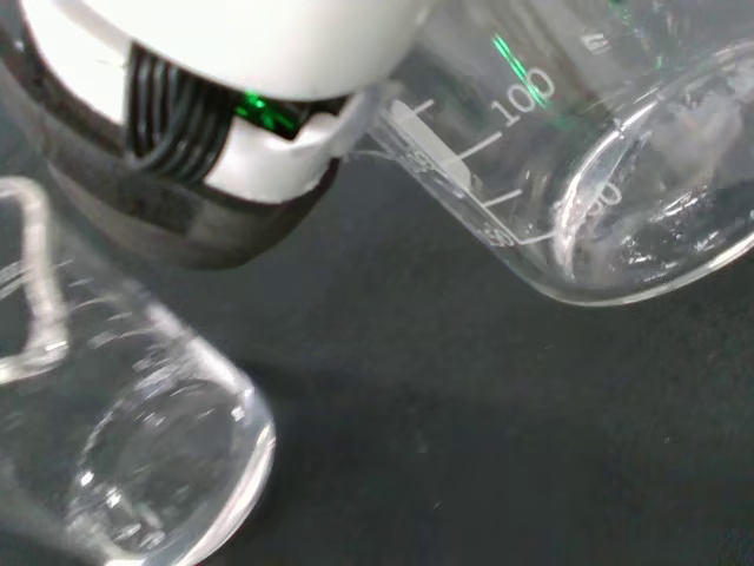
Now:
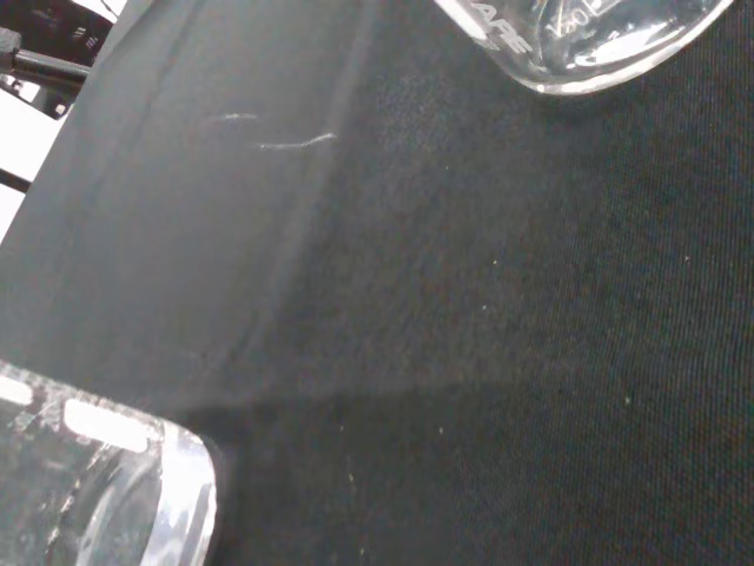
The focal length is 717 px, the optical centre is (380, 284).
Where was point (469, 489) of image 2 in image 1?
[537, 480]
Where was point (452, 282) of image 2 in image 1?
[525, 324]
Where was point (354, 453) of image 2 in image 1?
[425, 433]
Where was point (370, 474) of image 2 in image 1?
[442, 452]
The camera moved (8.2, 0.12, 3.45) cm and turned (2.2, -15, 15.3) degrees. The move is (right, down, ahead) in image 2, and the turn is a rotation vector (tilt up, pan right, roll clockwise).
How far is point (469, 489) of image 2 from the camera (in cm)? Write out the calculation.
In image 1: (537, 480)
Lens distortion: small
Without the rotation = (537, 480) rotated by (-2.2, 15, -15.3) degrees = (810, 452)
Shift in x = 810 - 469 = 341 px
Pixels from centre = 810 - 380 = 430 px
Depth = (focal length * move right - pixels from centre * move ahead) / shift = (717 * 8.2 - 430 * 3.45) / 341 = (5879.4 - 1483.5) / 341 = 4395.9 / 341 = 12.9 cm
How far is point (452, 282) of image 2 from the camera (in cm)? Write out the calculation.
In image 1: (525, 324)
Lens distortion: small
Without the rotation = (525, 324) rotated by (-2.2, 15, -15.3) degrees = (745, 286)
Shift in x = 745 - 452 = 293 px
Pixels from centre = 745 - 380 = 365 px
Depth = (focal length * move right - pixels from centre * move ahead) / shift = (717 * 8.2 - 365 * 3.45) / 293 = (5879.4 - 1259.25) / 293 = 4620.15 / 293 = 15.8 cm
